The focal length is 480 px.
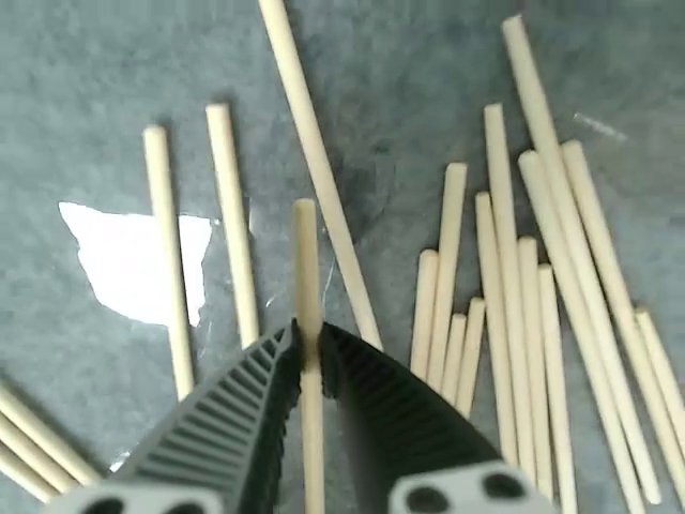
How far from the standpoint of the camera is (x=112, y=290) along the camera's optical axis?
15.2cm

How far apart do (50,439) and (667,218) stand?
217 millimetres

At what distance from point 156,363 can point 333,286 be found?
6.6 cm

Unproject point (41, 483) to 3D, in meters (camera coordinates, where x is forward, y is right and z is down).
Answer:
(0.174, -0.108, 0.081)

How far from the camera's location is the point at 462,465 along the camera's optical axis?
0.261 feet

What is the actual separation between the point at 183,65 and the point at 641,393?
0.619 ft

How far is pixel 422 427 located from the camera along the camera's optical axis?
90 mm

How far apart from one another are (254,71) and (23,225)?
0.270 ft

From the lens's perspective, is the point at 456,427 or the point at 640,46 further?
the point at 640,46

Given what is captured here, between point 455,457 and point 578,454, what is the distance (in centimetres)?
13.6

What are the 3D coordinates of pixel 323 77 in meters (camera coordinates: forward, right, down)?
(0.130, -0.005, -0.048)

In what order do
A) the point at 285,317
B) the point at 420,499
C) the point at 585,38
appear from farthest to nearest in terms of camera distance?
the point at 285,317
the point at 585,38
the point at 420,499

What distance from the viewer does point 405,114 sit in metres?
0.134

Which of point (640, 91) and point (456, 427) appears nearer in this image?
point (456, 427)

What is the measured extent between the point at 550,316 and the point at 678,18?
90 mm

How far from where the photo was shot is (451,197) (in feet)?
0.465

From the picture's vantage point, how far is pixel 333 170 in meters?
0.140

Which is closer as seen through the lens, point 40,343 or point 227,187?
point 227,187

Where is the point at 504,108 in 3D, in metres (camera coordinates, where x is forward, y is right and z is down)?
(0.135, 0.046, -0.042)

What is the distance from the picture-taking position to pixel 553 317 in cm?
15.8

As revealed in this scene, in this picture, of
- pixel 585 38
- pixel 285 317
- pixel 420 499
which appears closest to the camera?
pixel 420 499

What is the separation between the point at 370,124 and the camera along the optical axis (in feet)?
0.443

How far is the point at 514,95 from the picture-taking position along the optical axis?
134 mm
